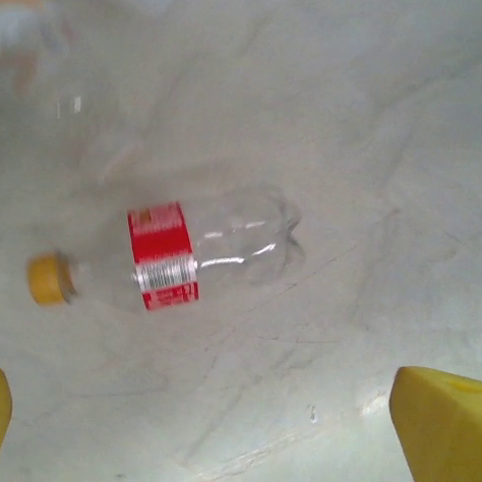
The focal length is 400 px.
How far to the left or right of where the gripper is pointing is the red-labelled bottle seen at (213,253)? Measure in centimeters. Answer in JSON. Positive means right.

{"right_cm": 1.0}

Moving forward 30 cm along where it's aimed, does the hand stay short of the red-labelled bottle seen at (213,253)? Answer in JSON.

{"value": false}

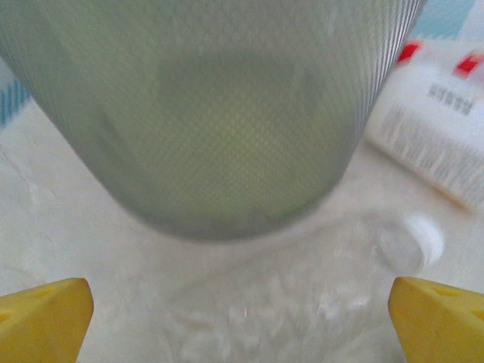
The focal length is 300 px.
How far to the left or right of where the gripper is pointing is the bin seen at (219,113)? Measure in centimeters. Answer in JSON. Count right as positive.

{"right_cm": -0.7}

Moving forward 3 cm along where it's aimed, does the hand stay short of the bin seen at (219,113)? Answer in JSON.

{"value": true}

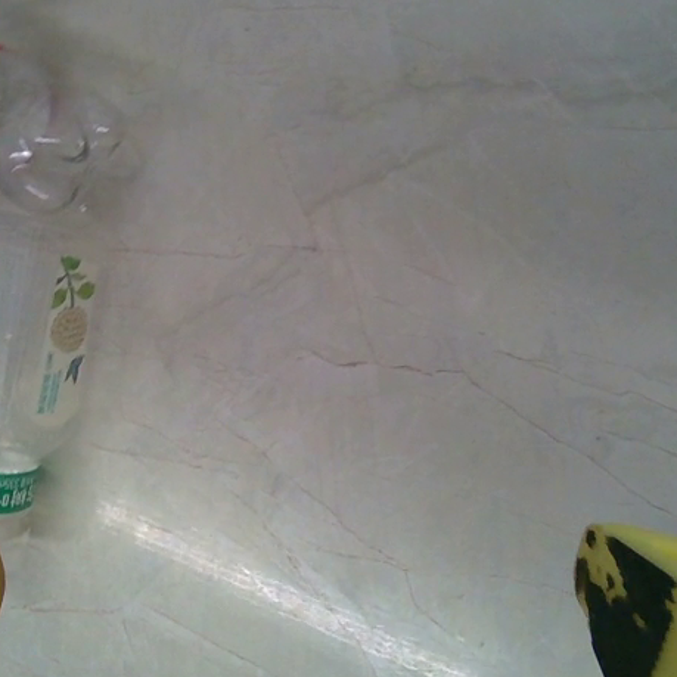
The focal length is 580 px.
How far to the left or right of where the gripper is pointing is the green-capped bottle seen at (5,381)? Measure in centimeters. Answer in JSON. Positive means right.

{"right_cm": -11.8}

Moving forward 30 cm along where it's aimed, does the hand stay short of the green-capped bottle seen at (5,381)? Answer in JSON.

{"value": false}

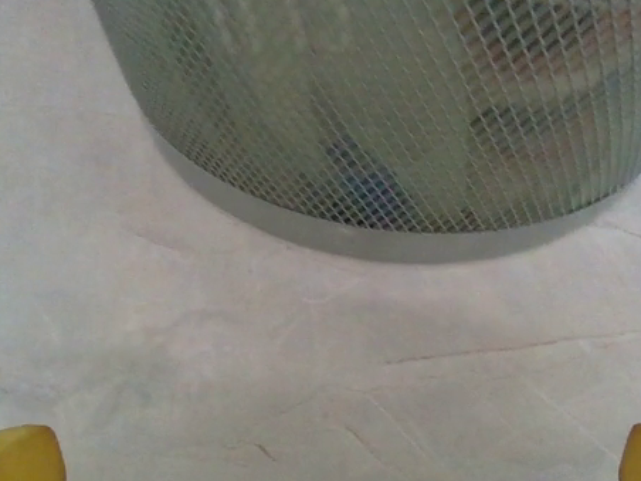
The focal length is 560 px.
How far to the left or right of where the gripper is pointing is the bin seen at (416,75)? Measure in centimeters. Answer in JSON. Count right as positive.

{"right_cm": 1.5}

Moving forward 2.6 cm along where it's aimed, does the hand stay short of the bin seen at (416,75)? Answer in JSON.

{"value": true}

